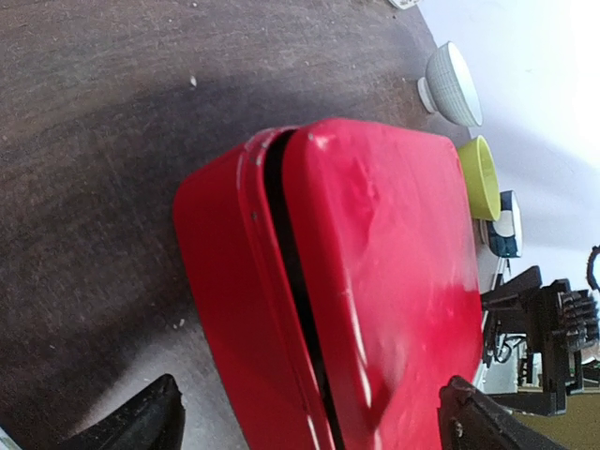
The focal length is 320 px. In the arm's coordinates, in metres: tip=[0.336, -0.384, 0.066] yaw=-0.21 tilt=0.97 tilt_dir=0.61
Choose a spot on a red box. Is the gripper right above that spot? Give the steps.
Red box: at (325, 233)
Spot straight below the gripper: (311, 397)
Offset right in the picture ≈ -0.013 m (measured in the arm's xy plane; from this camera angle, the point appears right of the landing spot)
Offset up in the picture ≈ 0.049 m
Picture right, in the arm's axes = (cos(yaw), sin(yaw)) = (cos(-0.21), sin(-0.21)) = (0.978, -0.208)
Picture up, in the arm's axes = (-sin(yaw), cos(yaw)) = (0.208, 0.978)
Move = offset right * picture right + offset up * picture up = -0.013 * (0.978, -0.208) + 0.049 * (0.208, 0.978) = (-0.003, 0.051) m
Goal = tip + move = (0.336, -0.384) + (-0.003, 0.051) = (0.333, -0.333) m
Distance to move = sqrt((-0.003)^2 + 0.051^2) = 0.051 m
Lined up (within 0.02 m)? 0.051 >= 0.02, so no
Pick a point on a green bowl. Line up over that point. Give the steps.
Green bowl: at (480, 175)
Spot straight below the gripper: (311, 397)
Offset right in the picture ≈ 0.274 m
Offset up in the picture ≈ 0.168 m
Picture right, in the arm's axes = (cos(yaw), sin(yaw)) = (cos(-0.21), sin(-0.21)) = (0.978, -0.208)
Picture up, in the arm's axes = (-sin(yaw), cos(yaw)) = (0.208, 0.978)
Move = offset right * picture right + offset up * picture up = 0.274 * (0.978, -0.208) + 0.168 * (0.208, 0.978) = (0.303, 0.107) m
Goal = tip + move = (0.336, -0.384) + (0.303, 0.107) = (0.639, -0.277) m
Distance to move = sqrt(0.303^2 + 0.107^2) = 0.321 m
Already lined up (within 0.02 m)? 0.321 >= 0.02, so no
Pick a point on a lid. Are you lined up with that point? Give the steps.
Lid: at (376, 192)
Spot straight below the gripper: (311, 397)
Offset right in the picture ≈ 0.012 m
Offset up in the picture ≈ 0.068 m
Picture right, in the arm's axes = (cos(yaw), sin(yaw)) = (cos(-0.21), sin(-0.21)) = (0.978, -0.208)
Picture up, in the arm's axes = (-sin(yaw), cos(yaw)) = (0.208, 0.978)
Move = offset right * picture right + offset up * picture up = 0.012 * (0.978, -0.208) + 0.068 * (0.208, 0.978) = (0.026, 0.064) m
Goal = tip + move = (0.336, -0.384) + (0.026, 0.064) = (0.362, -0.320) m
Distance to move = sqrt(0.026^2 + 0.064^2) = 0.069 m
Lined up (within 0.02 m)? 0.069 >= 0.02, so no
